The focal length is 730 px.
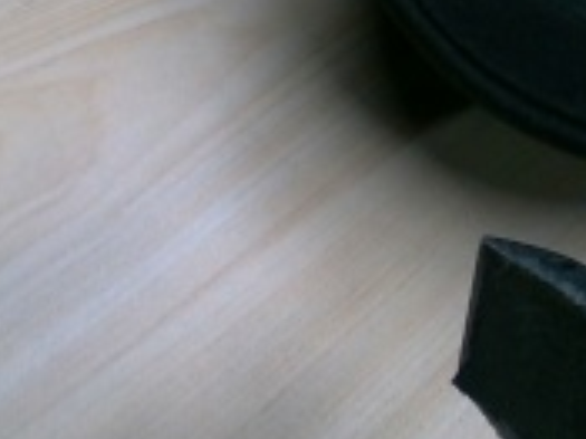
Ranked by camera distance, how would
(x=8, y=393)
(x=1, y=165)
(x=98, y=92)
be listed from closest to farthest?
(x=8, y=393) → (x=1, y=165) → (x=98, y=92)

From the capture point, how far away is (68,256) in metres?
0.160

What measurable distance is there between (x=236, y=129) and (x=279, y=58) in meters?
0.031

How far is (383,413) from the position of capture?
16.1 centimetres

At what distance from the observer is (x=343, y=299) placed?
0.174m

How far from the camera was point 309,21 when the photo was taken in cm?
22.5

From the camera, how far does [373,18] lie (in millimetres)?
233

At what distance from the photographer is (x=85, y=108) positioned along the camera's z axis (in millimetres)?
184

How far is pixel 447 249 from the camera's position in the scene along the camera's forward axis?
7.50 inches

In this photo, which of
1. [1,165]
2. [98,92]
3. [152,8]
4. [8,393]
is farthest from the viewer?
[152,8]

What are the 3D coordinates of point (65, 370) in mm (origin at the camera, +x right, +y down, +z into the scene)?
(-47, 32, 146)

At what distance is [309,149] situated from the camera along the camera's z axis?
0.647ft

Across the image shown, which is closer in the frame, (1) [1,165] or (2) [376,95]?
(1) [1,165]

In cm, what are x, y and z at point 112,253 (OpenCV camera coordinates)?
(-4.2, 0.8, 16.4)

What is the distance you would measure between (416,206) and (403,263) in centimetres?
1.8

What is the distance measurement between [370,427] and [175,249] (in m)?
0.058

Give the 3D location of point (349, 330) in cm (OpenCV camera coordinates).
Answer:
(1.2, 2.5, 17.0)

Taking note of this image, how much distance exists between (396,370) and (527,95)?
6.6cm

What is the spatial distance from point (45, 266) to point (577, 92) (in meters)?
0.122

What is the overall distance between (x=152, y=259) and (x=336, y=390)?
5.0 cm

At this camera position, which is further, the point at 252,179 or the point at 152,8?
the point at 152,8

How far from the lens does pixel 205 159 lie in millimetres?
186

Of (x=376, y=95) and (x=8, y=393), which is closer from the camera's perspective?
(x=8, y=393)
